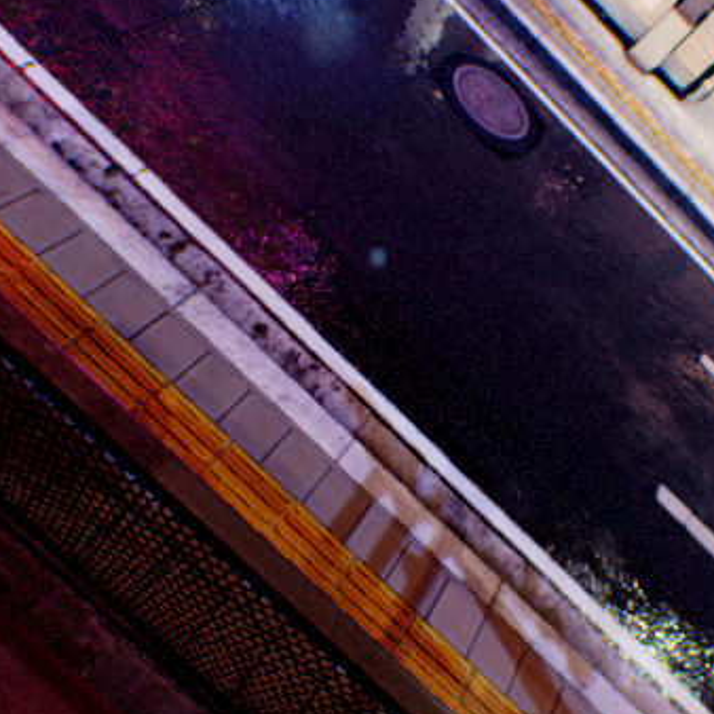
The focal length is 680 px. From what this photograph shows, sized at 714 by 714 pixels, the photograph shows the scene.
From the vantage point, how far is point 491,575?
175 inches

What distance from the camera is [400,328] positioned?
533 cm

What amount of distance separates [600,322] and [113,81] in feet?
15.8

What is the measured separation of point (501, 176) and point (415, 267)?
196 centimetres

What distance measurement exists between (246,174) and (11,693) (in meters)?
3.98

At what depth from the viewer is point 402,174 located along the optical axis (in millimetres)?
6202

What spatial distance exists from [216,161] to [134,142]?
23.5 inches

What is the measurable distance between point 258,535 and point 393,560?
2875 millimetres

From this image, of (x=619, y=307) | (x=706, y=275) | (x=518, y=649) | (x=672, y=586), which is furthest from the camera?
(x=706, y=275)

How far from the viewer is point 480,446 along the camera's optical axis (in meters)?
5.18

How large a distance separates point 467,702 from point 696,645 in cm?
252

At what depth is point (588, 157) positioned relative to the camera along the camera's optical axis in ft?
26.4

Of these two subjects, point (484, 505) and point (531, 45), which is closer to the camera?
point (484, 505)

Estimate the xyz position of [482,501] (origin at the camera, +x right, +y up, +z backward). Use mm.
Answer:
(945, -1071, -4952)

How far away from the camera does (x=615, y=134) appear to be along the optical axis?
843 cm

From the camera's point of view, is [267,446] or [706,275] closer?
[267,446]

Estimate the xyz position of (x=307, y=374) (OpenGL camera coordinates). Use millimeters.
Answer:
(-327, -125, -4712)

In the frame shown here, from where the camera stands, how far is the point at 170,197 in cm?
486

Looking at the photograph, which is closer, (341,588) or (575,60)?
(341,588)

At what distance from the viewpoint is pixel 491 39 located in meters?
8.18

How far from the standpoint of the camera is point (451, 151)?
22.1 feet

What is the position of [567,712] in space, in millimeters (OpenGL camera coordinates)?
(1354, -2273, -4243)

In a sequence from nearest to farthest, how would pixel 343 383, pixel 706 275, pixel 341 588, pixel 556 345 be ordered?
pixel 341 588
pixel 343 383
pixel 556 345
pixel 706 275
